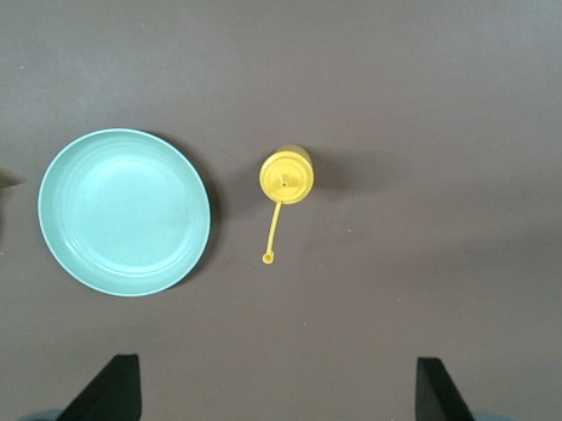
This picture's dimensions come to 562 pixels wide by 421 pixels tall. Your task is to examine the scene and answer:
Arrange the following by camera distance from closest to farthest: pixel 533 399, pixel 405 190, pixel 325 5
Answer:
1. pixel 325 5
2. pixel 405 190
3. pixel 533 399

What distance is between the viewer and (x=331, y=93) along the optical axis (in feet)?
1.758

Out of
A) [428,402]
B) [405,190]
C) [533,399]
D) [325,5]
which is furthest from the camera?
[533,399]

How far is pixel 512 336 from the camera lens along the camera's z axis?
580mm

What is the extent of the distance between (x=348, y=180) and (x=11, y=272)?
430 mm

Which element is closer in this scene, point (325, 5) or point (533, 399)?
point (325, 5)

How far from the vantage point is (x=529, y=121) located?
0.527 m

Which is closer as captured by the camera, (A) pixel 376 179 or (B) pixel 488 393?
(A) pixel 376 179

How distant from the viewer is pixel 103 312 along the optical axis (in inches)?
23.84

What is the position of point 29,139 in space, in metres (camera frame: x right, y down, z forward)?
(-0.295, -0.084, 0.568)

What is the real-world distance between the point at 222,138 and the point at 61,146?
191 mm

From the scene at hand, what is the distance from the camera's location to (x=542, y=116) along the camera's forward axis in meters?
0.525

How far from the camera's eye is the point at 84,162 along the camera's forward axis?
55.9 cm

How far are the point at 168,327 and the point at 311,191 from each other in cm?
25.0

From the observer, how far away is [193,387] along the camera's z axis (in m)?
0.620

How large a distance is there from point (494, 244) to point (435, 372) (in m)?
0.478

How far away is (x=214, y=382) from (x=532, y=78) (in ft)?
1.775

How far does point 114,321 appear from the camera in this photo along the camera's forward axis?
60.7 cm

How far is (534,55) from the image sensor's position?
1.681ft

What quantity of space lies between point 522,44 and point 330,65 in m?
0.223

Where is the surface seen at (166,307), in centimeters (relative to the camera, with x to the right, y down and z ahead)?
(-14.2, 12.1, 59.9)

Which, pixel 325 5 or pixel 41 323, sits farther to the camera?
pixel 41 323

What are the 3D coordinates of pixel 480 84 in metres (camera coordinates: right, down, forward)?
(0.231, -0.147, 0.523)
